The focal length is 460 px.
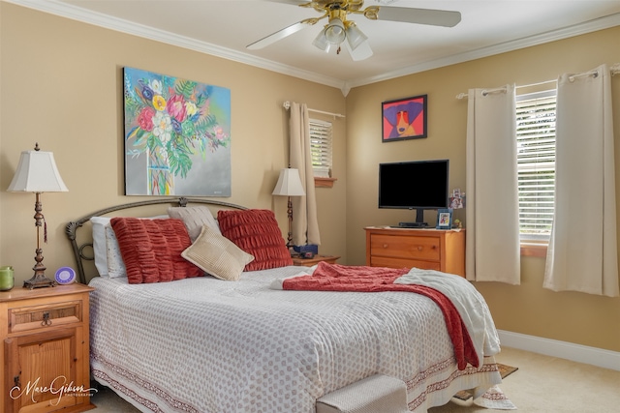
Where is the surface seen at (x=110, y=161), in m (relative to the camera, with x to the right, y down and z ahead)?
(-1.48, -0.34, 3.46)

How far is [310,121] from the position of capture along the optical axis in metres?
4.96

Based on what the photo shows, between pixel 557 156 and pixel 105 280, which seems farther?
pixel 557 156

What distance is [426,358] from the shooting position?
90.2 inches

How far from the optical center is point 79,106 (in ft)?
10.8

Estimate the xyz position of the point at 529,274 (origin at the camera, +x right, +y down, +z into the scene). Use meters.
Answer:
(1.86, 0.57, 3.93)

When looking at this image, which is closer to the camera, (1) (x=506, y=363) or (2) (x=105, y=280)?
(2) (x=105, y=280)

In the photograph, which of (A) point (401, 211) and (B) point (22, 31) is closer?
(B) point (22, 31)

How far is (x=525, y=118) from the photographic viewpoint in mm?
3977

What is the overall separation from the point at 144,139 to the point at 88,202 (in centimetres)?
64

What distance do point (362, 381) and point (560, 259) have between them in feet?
8.05

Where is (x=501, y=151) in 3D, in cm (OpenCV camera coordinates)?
(164, -47, 398)

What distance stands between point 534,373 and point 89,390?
9.85 feet

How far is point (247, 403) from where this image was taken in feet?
5.63

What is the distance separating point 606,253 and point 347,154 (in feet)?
9.18

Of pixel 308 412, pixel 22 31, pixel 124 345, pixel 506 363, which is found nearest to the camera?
pixel 308 412

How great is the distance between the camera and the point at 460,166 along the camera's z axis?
4371 mm

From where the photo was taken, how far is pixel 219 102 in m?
4.11

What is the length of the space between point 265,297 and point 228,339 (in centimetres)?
57

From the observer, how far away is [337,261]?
5.25 m

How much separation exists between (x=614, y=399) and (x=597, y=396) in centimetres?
9

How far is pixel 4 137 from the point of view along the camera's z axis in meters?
2.97

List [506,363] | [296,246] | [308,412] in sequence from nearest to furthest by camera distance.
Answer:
[308,412]
[506,363]
[296,246]
